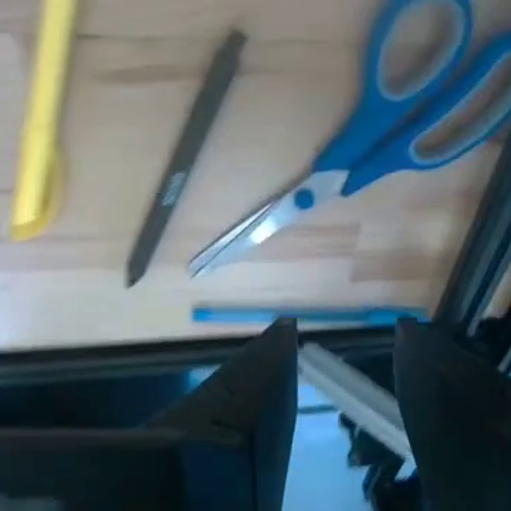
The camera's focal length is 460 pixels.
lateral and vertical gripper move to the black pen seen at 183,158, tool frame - 0.062 m to the left and 0.025 m up.
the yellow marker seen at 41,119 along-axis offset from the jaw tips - 0.082 m.
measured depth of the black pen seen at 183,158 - 0.199 m.
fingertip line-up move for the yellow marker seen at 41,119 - 0.108 m to the left and 0.043 m up.
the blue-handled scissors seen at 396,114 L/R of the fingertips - Right.
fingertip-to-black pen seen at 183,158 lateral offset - 0.062 m to the left.
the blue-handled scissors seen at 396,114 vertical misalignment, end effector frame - 0.043 m up.
